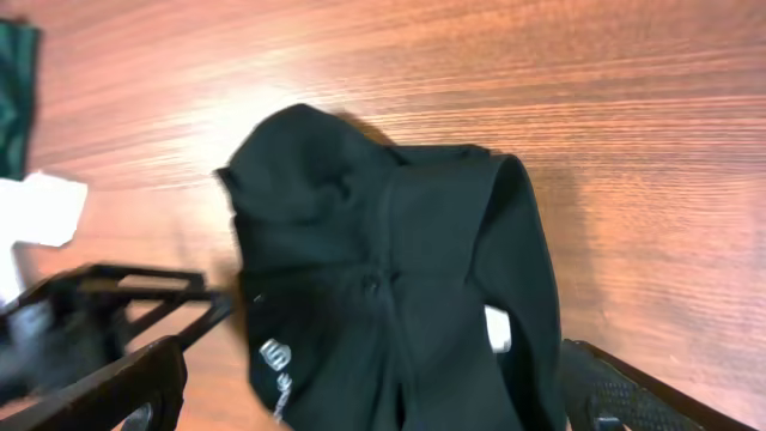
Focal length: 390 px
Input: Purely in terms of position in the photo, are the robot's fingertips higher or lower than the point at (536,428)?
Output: In the photo, the robot's fingertips appear higher than the point at (536,428).
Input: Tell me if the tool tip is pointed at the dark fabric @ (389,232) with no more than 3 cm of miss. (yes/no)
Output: no
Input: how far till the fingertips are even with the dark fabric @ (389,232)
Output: About 6.3 in along the axis.
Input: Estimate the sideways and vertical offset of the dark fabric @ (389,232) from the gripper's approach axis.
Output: Shift 0.2 in right and 1.9 in down.
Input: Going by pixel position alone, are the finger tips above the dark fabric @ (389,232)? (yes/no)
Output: No.
